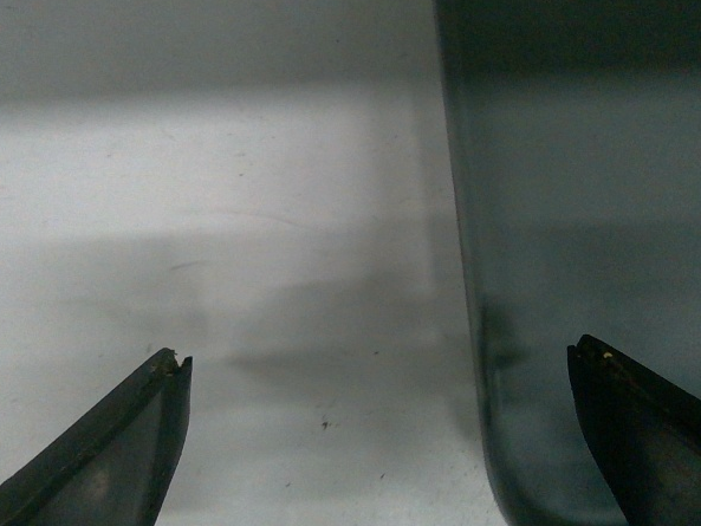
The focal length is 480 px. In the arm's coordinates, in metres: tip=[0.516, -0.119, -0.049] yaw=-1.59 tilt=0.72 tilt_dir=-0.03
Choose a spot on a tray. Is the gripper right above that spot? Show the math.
Tray: pixel (584, 195)
Where the gripper would land: (371, 356)
Gap right in the image ≈ 0.054 m
Gap up in the image ≈ 0.038 m
Image right, in the arm's axes = (cos(yaw), sin(yaw)) = (cos(-1.59), sin(-1.59)) = (-0.019, -1.000)
Image up, in the arm's axes = (-sin(yaw), cos(yaw)) = (1.000, -0.019)
Move = gap right × image right + gap up × image up = 0.054 × (-0.019, -1.000) + 0.038 × (1.000, -0.019) = (0.037, -0.055) m
New position = tip + move = (0.516, -0.119) + (0.037, -0.055) = (0.553, -0.174) m
Distance to move = √(0.037² + (-0.055)²) = 0.066 m
Lined up (within 0.02 m)? 0.066 ≥ 0.02, so no
